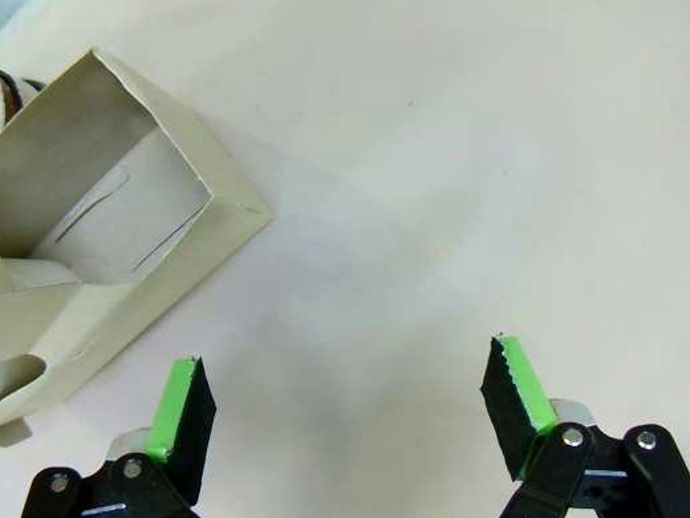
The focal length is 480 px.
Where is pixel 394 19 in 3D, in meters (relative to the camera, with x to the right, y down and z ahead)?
(0.028, -0.129, 0.238)

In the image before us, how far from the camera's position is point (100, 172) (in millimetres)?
243

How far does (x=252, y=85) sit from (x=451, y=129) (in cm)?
10.8

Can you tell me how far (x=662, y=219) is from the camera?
0.222 m

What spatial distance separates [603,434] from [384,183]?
0.546ft

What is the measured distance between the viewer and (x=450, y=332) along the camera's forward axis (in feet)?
0.764

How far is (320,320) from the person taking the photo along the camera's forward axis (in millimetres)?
239

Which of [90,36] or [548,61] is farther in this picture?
[90,36]

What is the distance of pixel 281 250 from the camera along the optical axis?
24.2cm

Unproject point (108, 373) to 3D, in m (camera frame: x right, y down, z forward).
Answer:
(-0.136, 0.068, 0.250)

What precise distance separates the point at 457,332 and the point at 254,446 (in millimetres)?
122

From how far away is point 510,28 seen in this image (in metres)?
0.232

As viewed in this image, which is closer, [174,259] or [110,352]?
[174,259]

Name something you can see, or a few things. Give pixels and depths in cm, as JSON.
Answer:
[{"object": "table", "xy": [492, 116], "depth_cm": 23.2}, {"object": "cardboard carrier", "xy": [96, 250], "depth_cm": 25.0}]

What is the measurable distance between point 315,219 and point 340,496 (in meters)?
0.147

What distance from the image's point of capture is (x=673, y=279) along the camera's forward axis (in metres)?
0.221

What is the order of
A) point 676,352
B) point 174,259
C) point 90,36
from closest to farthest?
1. point 174,259
2. point 676,352
3. point 90,36

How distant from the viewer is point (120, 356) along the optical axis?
25.0 cm
